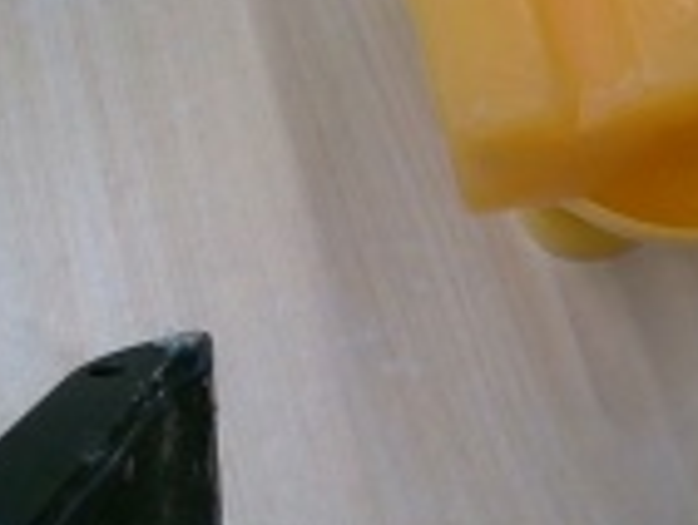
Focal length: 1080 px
Find the depth of pixel column 71, row 264. Use centimetres. Leave out the unit.

23.4

Find the distance between pixel column 571, row 344 and the camera. Use centimetres. Leave out the unit.

20.7

What depth does the camera see pixel column 279, row 418 at in centimetres? Leave out the unit.

21.4

Estimate the distance between the camera and pixel column 329, row 304. Use centimetres. Leave out the unit.

22.0

Work out how far pixel column 472, row 294 is from the camera's viewpoint. Use centimetres. Leave out the unit.

21.5

Let me check the distance from pixel column 329, row 304 to pixel column 160, row 517. Use centimetres. Leave out the unit.

13.4

I'd like to know the distance between pixel column 279, row 418 and pixel column 269, row 438. Use centimetres. Leave out the unit.

0.4

